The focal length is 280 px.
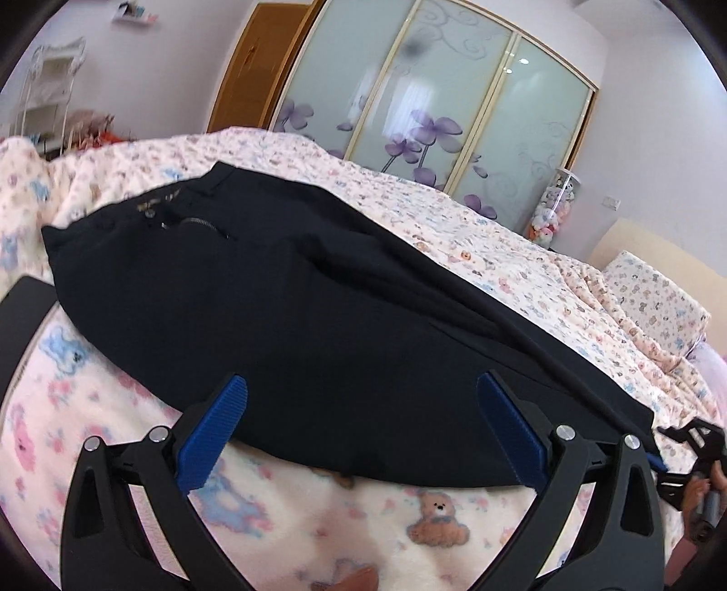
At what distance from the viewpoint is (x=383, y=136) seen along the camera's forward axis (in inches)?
78.65

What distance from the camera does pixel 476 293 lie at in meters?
0.337

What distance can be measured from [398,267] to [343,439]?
217 mm

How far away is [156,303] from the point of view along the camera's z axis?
14.9 centimetres

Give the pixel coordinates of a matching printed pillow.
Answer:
(654, 296)

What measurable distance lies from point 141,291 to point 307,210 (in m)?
0.313

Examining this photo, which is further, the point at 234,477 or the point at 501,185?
the point at 501,185

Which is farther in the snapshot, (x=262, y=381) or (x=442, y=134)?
(x=442, y=134)

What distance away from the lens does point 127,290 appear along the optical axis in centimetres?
14.3

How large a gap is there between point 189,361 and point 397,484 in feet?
0.448

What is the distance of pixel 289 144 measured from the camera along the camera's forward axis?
2.987 ft

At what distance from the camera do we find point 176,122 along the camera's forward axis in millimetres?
2024

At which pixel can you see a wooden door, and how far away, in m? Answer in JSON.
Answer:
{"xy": [254, 68], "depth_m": 2.131}

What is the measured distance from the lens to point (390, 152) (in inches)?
81.03

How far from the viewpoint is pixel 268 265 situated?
230 mm

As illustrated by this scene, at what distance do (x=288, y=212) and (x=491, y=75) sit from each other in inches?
94.47

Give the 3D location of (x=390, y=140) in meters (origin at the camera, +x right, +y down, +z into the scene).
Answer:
(0.224, -1.282, 2.009)

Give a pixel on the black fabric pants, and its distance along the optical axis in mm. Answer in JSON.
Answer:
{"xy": [291, 318], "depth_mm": 204}

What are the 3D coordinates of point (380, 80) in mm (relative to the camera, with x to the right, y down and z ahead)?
(145, -1751, 1749)

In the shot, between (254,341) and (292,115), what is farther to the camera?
(292,115)
